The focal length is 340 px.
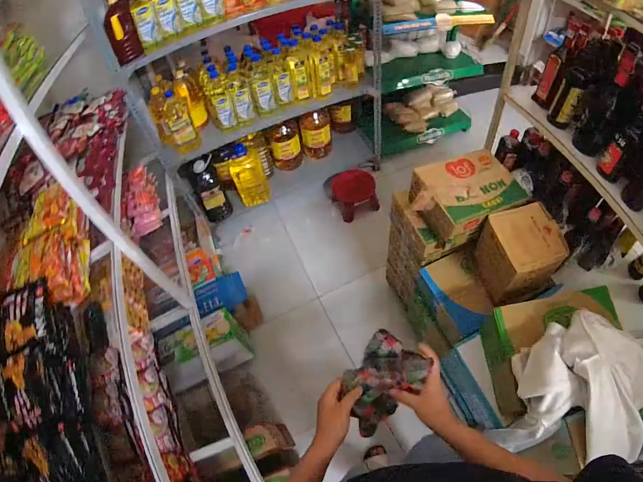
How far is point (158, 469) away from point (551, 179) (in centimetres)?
126.1

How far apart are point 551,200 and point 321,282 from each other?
1.02 meters

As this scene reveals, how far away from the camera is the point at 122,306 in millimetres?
613

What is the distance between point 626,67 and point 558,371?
74.0cm

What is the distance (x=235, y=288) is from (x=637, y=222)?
1.32m

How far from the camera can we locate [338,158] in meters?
1.77

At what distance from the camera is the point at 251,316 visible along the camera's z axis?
1474 mm

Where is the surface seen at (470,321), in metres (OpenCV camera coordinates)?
(0.388, 0.210, 0.814)

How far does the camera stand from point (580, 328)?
0.52 m

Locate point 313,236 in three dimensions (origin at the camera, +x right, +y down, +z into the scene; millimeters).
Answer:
(-38, -23, 1670)

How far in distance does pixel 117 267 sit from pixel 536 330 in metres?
0.96

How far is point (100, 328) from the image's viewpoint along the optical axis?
2.675ft

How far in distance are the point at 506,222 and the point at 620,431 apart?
0.58m

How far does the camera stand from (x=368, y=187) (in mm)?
1680

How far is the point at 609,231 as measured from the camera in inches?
33.01

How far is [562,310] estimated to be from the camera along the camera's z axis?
2.088 ft

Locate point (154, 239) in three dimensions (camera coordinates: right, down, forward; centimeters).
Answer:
(-78.8, -1.8, 146.1)

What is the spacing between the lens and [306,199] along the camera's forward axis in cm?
178.6
